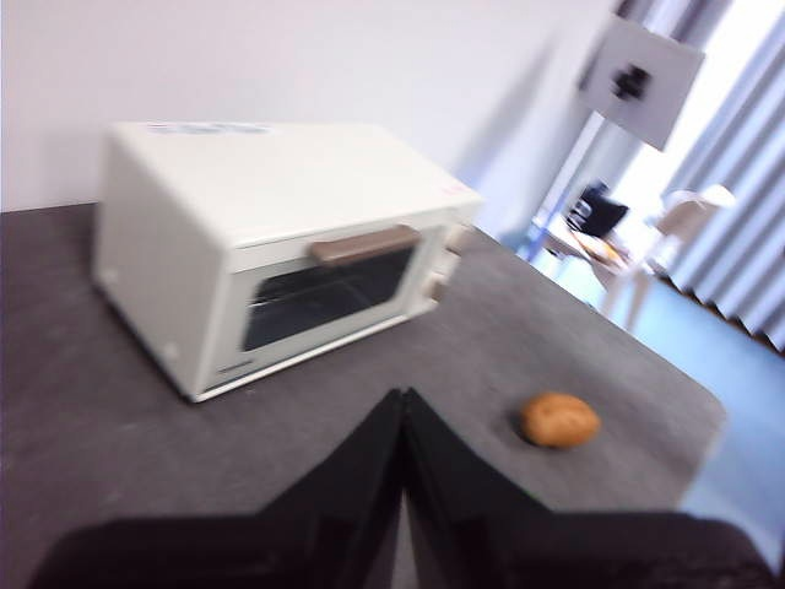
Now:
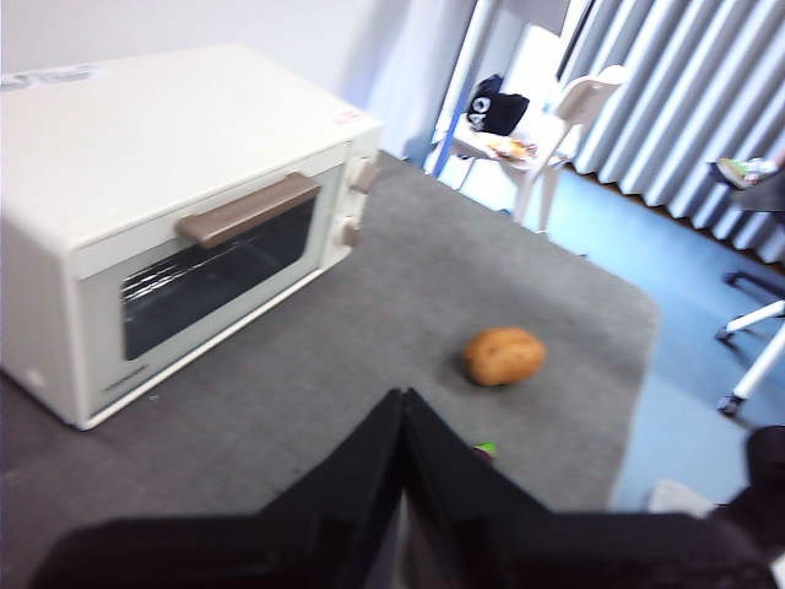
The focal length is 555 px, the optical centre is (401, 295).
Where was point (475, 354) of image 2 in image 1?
[531, 411]
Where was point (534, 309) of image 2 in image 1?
[598, 391]
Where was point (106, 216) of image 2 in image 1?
[258, 229]
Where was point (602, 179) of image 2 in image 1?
[702, 300]
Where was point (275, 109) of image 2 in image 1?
[394, 175]
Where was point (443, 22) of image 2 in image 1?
[553, 128]
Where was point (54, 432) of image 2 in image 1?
[171, 400]
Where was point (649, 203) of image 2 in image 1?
[749, 329]
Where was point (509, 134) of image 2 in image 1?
[604, 236]
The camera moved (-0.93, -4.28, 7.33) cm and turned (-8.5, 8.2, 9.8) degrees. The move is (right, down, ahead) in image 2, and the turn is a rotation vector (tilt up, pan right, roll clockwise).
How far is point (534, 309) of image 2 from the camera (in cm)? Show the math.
Match in image 1: (598, 391)
Lens distortion: small
With the camera's turn undone = (598, 391) rotated by (8.5, -8.2, -9.8) degrees = (517, 279)
Parallax in y = 279 − 309 = -30 px
Pixels from centre = 279 − 295 = -16 px
Depth = (focal length × move down − pixels from centre × move ahead) ÷ parallax = (555 × (-4.28) − (-16) × 7.33) ÷ (-30) = (-2375.4 − (-117.28)) ÷ (-30) = -2258.12 ÷ (-30) = 75.3 cm
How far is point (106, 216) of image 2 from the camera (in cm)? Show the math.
Match in image 1: (258, 229)
Lens distortion: small
With the camera's turn undone = (258, 229) rotated by (8.5, -8.2, -9.8) degrees = (147, 173)
Parallax in y = 173 − 216 = -43 px
Pixels from centre = 173 − 295 = -122 px
Depth = (focal length × move down − pixels from centre × move ahead) ÷ parallax = (555 × (-4.28) − (-122) × 7.33) ÷ (-43) = (-2375.4 − (-894.26)) ÷ (-43) = -1481.14 ÷ (-43) = 34.4 cm
